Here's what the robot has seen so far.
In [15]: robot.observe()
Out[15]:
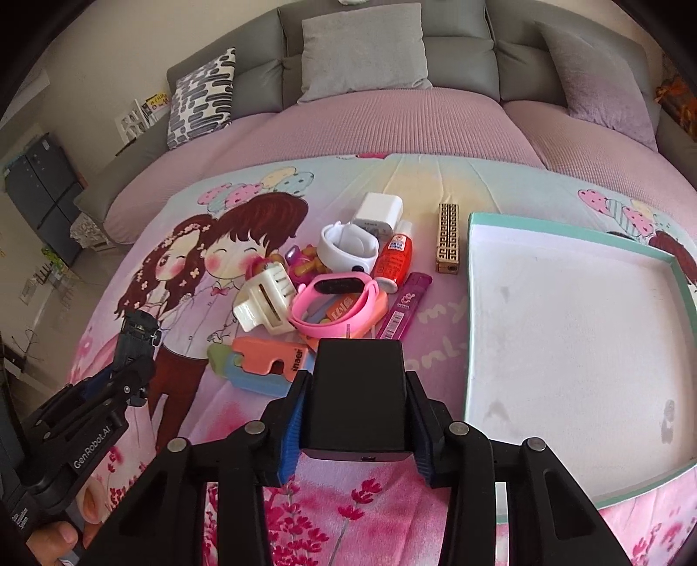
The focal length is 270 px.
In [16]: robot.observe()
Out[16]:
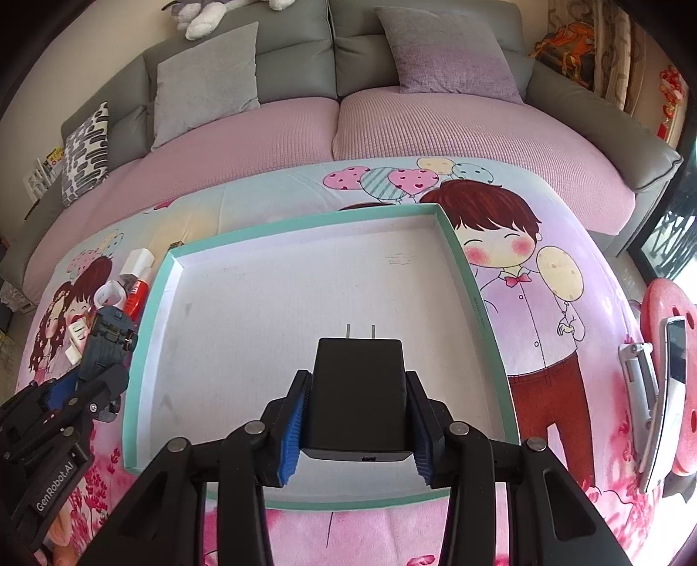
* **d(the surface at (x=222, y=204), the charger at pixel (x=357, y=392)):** 33.8 cm
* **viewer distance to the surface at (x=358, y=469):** 15.4 cm
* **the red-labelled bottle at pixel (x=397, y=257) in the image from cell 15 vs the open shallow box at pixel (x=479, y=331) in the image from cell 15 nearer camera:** The open shallow box
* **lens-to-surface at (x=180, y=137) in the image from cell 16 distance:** 57.3 cm
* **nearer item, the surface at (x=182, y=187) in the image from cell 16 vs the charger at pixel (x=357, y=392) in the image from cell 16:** The charger at pixel (x=357, y=392) in the image from cell 16
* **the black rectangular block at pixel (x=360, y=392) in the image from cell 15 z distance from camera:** 9.8 cm
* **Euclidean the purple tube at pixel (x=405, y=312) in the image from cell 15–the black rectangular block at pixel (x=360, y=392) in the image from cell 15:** 11.4 cm
